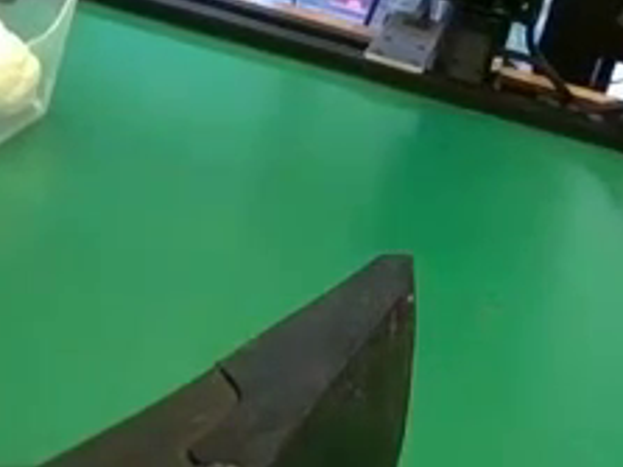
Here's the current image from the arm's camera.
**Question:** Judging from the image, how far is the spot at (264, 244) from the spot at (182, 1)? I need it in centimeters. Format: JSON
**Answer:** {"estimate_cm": 37.9}

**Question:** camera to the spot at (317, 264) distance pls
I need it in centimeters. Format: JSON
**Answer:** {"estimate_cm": 47.8}

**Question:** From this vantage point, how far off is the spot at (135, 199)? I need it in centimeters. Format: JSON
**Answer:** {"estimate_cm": 50.0}

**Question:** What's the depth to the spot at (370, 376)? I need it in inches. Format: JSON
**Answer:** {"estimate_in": 3.4}

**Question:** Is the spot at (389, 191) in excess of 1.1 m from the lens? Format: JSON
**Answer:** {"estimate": false}

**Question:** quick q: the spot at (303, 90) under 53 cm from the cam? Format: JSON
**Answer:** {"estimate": false}

